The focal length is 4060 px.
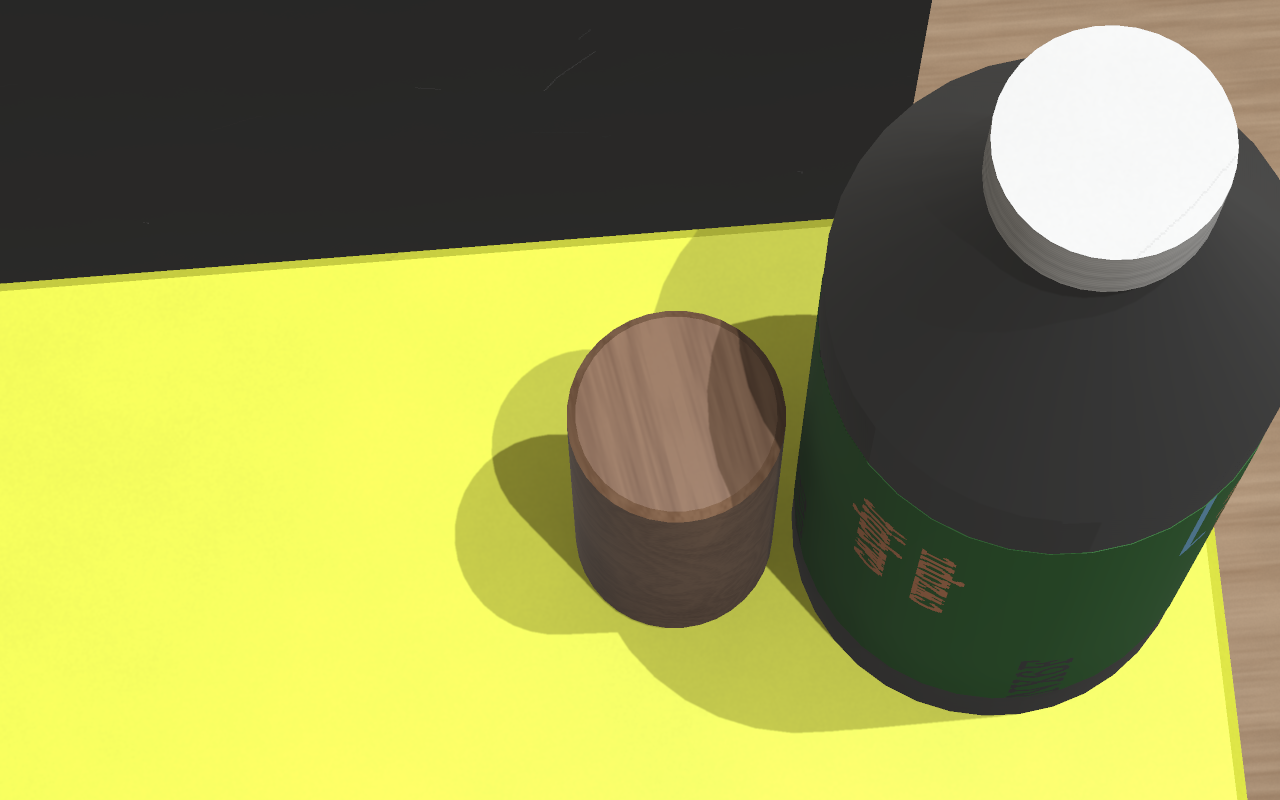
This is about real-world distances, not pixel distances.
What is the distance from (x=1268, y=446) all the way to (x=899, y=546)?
3.331 feet

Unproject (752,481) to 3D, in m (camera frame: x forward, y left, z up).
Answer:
(0.600, -0.017, -0.012)

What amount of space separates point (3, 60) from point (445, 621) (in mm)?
543

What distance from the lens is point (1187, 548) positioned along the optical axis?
0.588 m

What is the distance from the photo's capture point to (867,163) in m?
0.548

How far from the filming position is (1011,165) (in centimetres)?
48.9

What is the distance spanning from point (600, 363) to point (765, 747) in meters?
0.091

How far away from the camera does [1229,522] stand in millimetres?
1568

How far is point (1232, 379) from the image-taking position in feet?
1.736

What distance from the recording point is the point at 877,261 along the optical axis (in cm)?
53.4

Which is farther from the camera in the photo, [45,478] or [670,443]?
[45,478]

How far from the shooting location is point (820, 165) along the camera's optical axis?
132.5 centimetres

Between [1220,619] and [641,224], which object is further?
[641,224]

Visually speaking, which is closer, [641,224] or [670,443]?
[670,443]

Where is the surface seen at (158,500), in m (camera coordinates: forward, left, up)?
(0.677, 0.080, -0.017)

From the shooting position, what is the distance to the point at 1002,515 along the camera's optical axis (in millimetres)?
541

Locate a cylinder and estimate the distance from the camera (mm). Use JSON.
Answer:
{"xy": [675, 466], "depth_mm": 600}

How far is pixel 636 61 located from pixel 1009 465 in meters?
0.696
